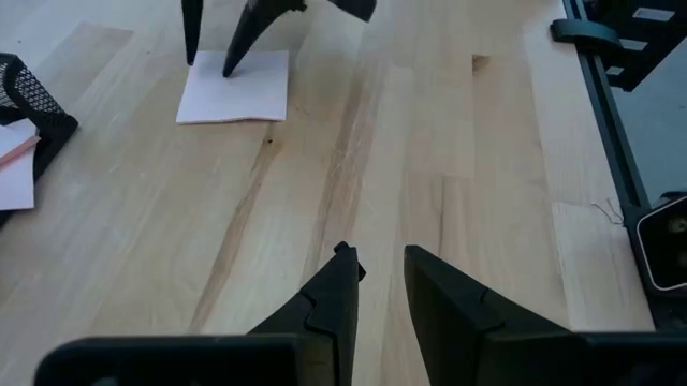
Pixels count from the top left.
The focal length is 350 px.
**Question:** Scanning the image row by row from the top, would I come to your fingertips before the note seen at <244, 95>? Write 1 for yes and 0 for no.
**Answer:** 0

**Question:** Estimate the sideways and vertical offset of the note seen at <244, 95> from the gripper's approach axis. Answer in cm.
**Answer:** left 8.5, up 3.8

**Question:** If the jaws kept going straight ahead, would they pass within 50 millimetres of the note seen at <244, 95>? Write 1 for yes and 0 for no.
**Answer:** 0

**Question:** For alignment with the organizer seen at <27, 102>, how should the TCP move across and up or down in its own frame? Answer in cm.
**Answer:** left 19.7, up 3.9

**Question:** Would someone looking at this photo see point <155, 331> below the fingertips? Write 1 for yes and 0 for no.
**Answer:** 1

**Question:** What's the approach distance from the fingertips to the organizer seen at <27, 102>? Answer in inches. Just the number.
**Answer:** 4.4

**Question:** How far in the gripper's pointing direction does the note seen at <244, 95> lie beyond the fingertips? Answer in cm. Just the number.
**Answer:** 16.5

